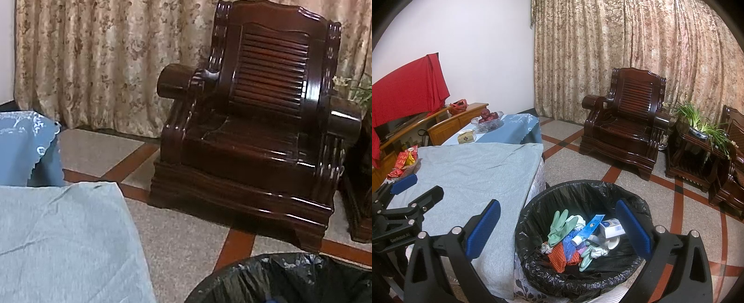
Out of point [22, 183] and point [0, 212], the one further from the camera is point [22, 183].
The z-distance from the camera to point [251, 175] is 1.404 m.
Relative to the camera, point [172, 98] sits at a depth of 1.461 m.
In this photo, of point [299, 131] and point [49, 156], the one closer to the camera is point [49, 156].
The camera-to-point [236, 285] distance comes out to 0.450 m.
